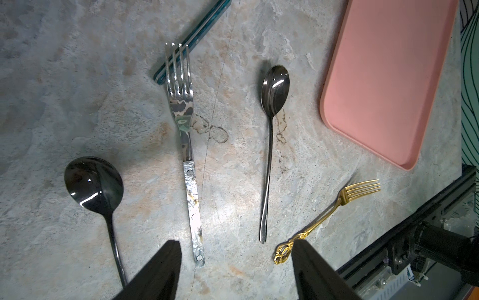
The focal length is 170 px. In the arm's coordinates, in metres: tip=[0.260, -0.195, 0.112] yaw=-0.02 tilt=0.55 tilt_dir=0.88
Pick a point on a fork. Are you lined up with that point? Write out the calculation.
Fork: at (191, 203)
Going straight down, the gripper lands at: (204, 194)
Gap right in the picture ≈ -0.015 m
Gap up in the picture ≈ -0.005 m
Picture right, in the arm's axes = (cos(yaw), sin(yaw)) = (cos(-0.02), sin(-0.02)) = (1.000, -0.020)
Picture up, in the arm's axes = (-sin(yaw), cos(yaw)) = (0.020, 1.000)
Move = gap right · picture right + gap up · picture up = -0.015 · (1.000, -0.020) + (-0.005) · (0.020, 1.000) = (-0.015, -0.005) m
Goal = tip + move = (0.260, -0.195) + (-0.015, -0.005) = (0.245, -0.200) m
Distance to move = √((-0.015)² + (-0.005)²) = 0.016 m
Lined up (within 0.02 m)? 0.016 < 0.02, so yes
